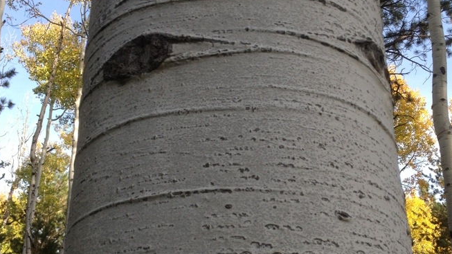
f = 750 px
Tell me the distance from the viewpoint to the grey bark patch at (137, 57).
839 millimetres

